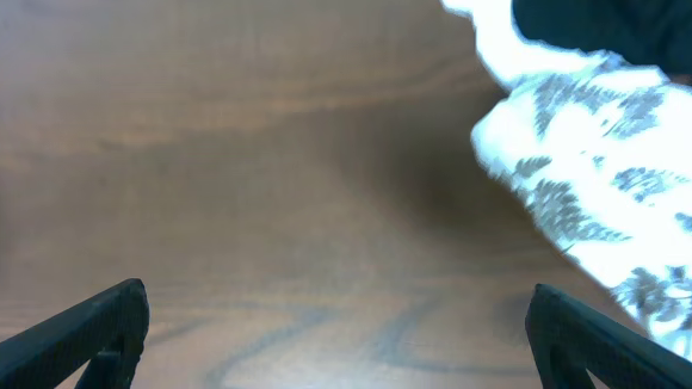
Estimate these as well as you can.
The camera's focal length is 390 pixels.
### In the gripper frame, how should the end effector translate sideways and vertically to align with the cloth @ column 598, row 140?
right by 190 mm; down by 24 mm

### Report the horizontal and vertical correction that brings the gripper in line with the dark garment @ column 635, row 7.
right by 234 mm; up by 64 mm

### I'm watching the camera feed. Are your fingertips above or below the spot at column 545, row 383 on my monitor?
above

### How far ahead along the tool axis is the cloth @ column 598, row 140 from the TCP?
195 mm

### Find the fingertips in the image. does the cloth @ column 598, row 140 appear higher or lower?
higher

